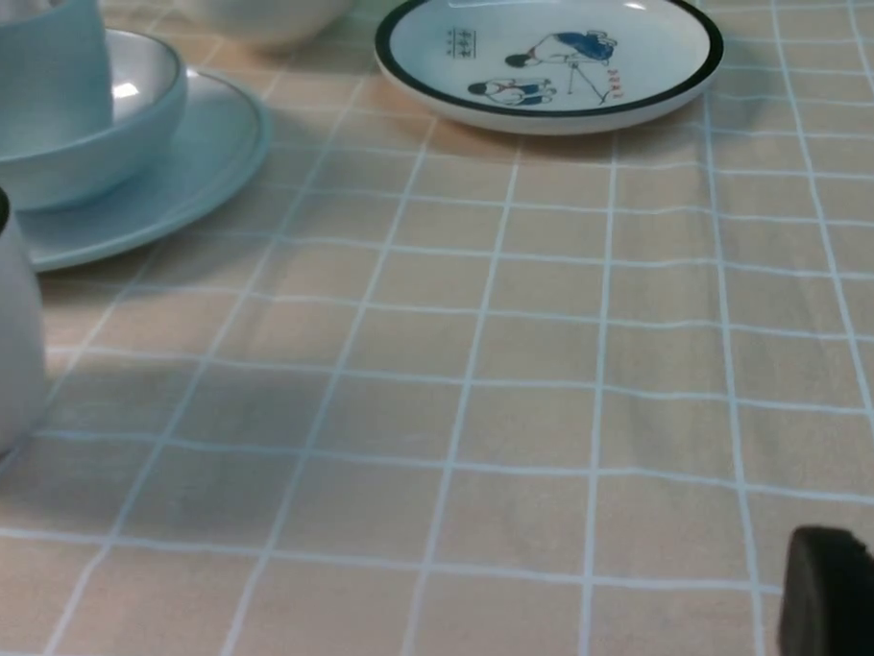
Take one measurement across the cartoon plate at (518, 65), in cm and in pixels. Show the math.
Real span: about 17.6 cm
Edge pixels: (381, 67), (716, 67)
Span in pixels = 716 - 381 = 335 px
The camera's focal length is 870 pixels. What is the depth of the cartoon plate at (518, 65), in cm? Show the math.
Depth = focal length * real span / span in pixels = 870 * 17.6 / 335 = 45.7 cm
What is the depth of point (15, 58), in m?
0.33
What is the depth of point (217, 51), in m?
0.51
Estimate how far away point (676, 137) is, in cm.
45.2
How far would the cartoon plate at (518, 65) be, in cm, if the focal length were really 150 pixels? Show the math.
Depth = focal length * real span / span in pixels = 150 * 17.6 / 335 = 7.9 cm
